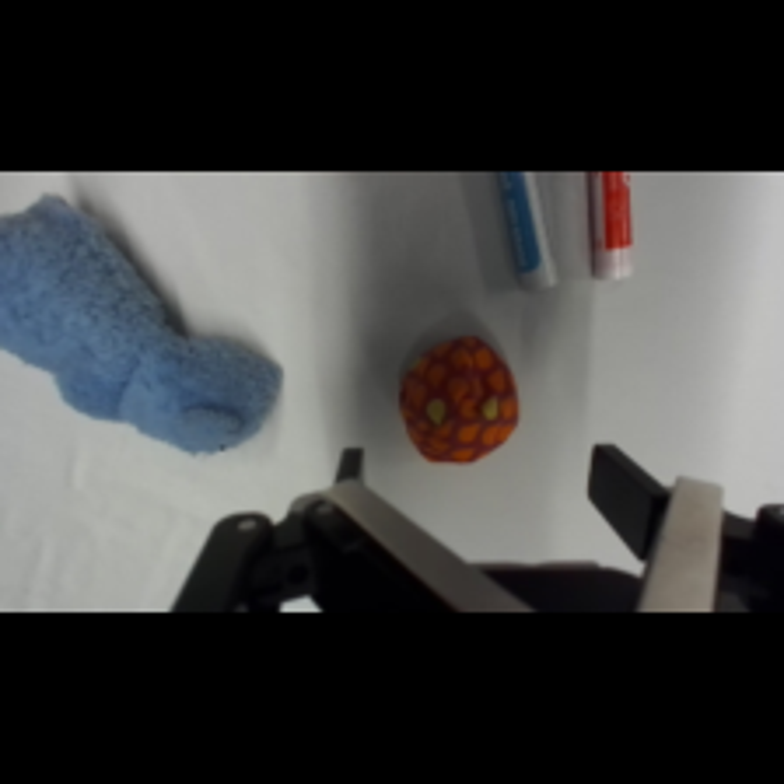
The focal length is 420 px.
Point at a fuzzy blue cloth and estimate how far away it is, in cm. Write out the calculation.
Location: (71, 306)
Edges: (67, 401), (152, 294)
Apparent span = √((152 - 67)² + (401 - 294)²) = 137 px
Actual span ≈ 6.6 cm
Depth = focal length × actual span / apparent span = 420 × 6.6 / 137 = 20.2 cm
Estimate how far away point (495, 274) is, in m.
0.238
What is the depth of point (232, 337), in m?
0.249
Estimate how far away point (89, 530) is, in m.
0.289
